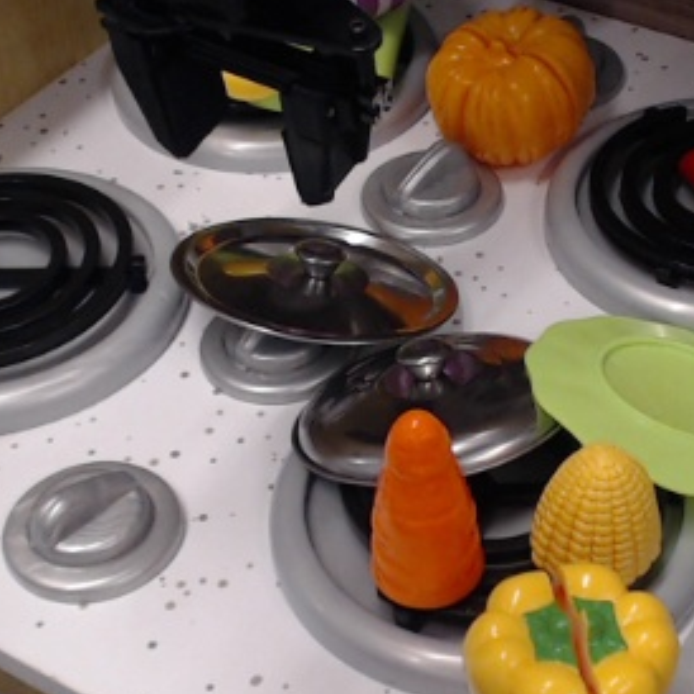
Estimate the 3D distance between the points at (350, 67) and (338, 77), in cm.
0.6
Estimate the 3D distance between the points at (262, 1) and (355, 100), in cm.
3.7
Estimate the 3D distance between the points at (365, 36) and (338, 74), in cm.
1.7
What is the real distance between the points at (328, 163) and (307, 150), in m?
0.007
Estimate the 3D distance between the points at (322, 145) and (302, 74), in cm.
2.1
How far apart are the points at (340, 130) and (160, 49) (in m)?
0.06
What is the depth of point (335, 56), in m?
0.43
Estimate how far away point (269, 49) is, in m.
0.45
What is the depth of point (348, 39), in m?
0.42
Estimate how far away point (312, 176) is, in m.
0.46
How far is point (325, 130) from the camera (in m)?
0.44
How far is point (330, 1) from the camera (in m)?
0.43
